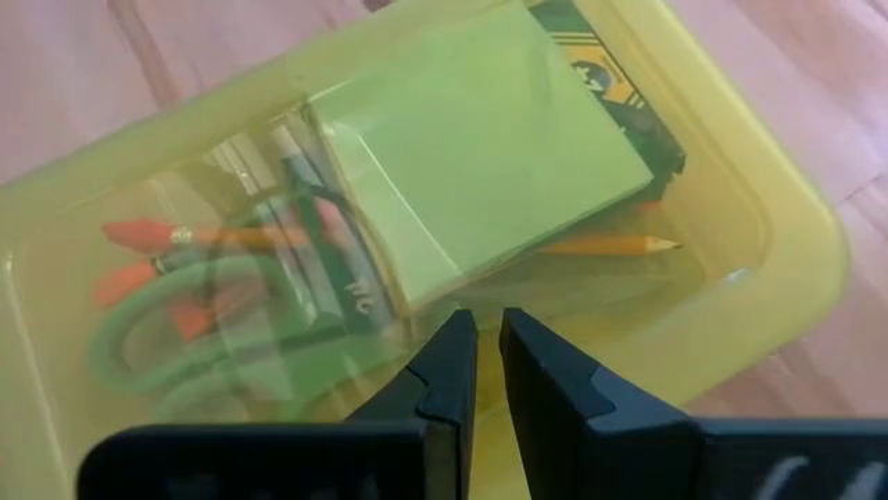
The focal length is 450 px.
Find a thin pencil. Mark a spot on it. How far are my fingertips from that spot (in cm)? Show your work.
Where the fingertips would meet: at (496, 328), depth ≈ 10.9 cm
Thin pencil: at (611, 247), depth ≈ 16.1 cm
Ahead = object depth - fingertip depth = 16.1 - 10.9 = 5.2 cm
Right of the fingertips ≈ 4.6 cm
Down from the fingertips ≈ -2.0 cm
Distance = √(ahead² + right² + down²) = √(5.2² + 4.6² + (-2.0)²) = 7.2 cm
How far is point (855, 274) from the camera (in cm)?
15.6
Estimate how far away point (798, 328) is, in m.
0.152
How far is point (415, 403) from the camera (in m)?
0.063
